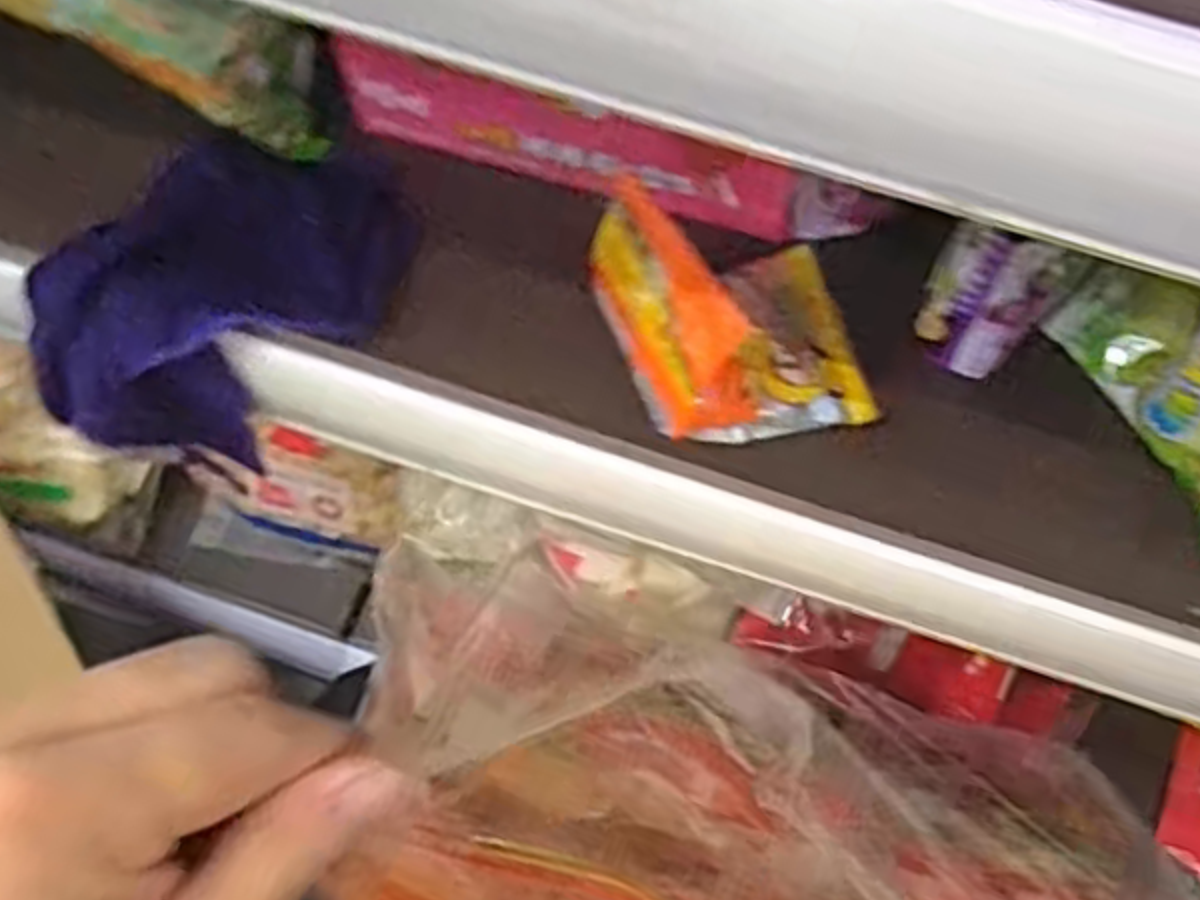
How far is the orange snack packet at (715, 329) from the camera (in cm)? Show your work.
Edge pixels: (617, 183), (880, 416)
Actual size ~ 13.3 cm
Size in pixels = sqrt((880 - 617)**2 + (416 - 183)**2) = 351 px
Focal length ~ 1130 px
Distance = focal length * actual size / size in pixels = 1130 * 13.3 / 351 = 42.8 cm
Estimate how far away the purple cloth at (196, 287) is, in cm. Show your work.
Edge pixels: (349, 153), (98, 447)
Actual size ~ 16.0 cm
Size in pixels = sqrt((349 - 98)**2 + (447 - 153)**2) = 387 px
Distance = focal length * actual size / size in pixels = 1130 * 16.0 / 387 = 46.7 cm
